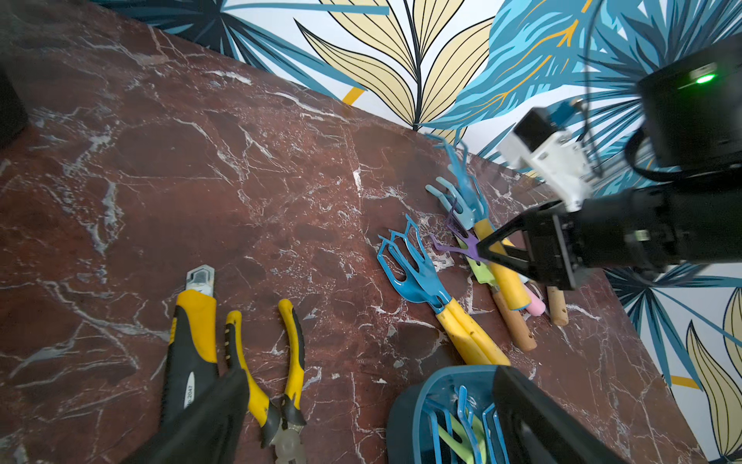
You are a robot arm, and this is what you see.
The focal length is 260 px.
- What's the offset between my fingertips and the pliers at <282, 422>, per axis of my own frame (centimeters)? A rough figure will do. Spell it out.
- Seven centimetres left, thirteen centimetres down, five centimetres forward.
